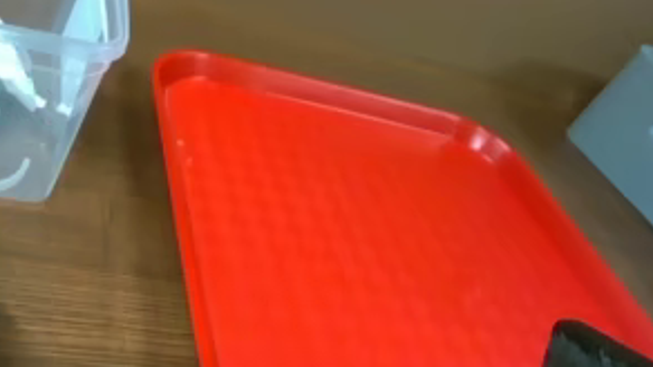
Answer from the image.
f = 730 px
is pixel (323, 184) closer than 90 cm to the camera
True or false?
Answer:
true
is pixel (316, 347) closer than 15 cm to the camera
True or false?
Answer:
false
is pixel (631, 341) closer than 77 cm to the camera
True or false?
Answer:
true
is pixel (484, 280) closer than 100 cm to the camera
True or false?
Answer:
true
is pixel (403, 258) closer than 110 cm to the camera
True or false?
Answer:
true
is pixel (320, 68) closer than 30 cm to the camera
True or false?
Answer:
false
